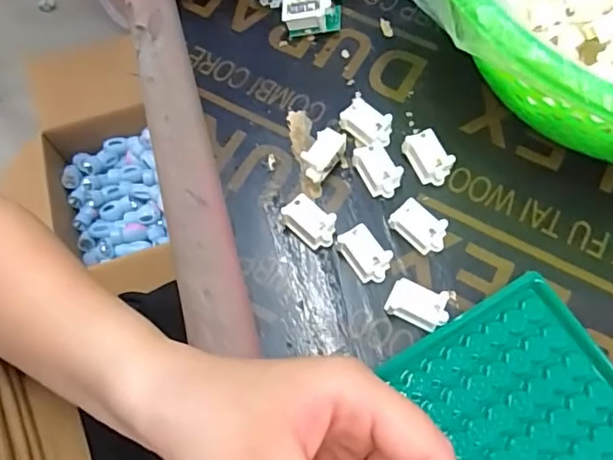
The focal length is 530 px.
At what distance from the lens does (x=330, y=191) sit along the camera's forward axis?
294 mm

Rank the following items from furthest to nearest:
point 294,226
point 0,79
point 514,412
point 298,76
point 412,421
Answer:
point 0,79
point 298,76
point 294,226
point 514,412
point 412,421

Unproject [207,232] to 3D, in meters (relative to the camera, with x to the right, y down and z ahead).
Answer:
(-0.052, 0.001, 0.276)

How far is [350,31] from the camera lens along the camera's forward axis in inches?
13.13

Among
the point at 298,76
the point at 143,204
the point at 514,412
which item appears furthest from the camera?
the point at 143,204

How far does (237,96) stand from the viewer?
32.0 cm

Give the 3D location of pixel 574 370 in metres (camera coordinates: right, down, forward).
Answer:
(0.127, 0.067, 0.250)

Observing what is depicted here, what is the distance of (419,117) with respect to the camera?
312mm

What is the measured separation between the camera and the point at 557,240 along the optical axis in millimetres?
277

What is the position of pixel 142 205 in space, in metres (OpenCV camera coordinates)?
(-0.302, -0.046, 0.972)

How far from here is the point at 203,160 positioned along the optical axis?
0.29 meters

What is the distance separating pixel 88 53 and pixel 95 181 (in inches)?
13.78

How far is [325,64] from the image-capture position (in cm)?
32.9

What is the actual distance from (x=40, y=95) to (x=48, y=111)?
3.8 centimetres

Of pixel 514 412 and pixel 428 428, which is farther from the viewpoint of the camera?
pixel 514 412

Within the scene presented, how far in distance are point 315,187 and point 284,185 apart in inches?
0.70

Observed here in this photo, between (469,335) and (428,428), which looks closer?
(428,428)

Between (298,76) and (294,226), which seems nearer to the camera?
(294,226)

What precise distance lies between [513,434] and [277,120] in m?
0.21

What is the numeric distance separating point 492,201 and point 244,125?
5.84 inches

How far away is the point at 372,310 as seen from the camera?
26.7cm

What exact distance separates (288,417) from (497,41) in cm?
16.5

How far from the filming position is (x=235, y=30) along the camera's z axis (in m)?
0.34
